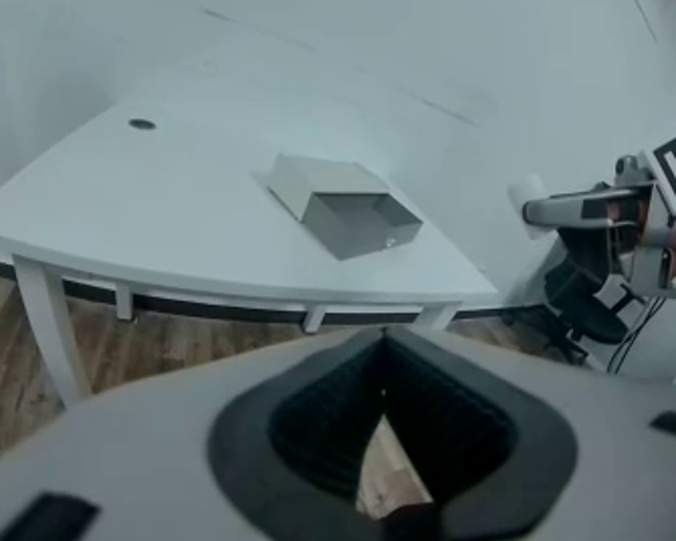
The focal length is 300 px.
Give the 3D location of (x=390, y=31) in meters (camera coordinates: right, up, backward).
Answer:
(0.139, 0.683, -0.687)

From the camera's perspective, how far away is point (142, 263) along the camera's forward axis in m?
0.349

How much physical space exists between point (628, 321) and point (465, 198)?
1691 millimetres

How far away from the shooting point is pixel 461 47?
2.489 ft

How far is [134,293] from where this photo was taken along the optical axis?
104.9 cm

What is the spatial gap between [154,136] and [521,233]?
1703 millimetres

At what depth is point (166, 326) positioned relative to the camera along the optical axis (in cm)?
111.0

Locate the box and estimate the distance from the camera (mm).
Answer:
(344, 204), 631 mm

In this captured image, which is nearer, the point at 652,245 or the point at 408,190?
the point at 652,245

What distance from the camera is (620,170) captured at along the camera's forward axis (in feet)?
0.746

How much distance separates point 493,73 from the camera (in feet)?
2.772

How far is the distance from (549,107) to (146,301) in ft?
6.003

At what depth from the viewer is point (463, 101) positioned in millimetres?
897

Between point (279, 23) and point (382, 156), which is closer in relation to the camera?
point (279, 23)

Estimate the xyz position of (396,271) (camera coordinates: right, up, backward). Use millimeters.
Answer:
(104, -4, -550)

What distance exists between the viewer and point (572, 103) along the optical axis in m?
1.021

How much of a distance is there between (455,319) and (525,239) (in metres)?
0.645

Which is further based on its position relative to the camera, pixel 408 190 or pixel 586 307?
pixel 586 307
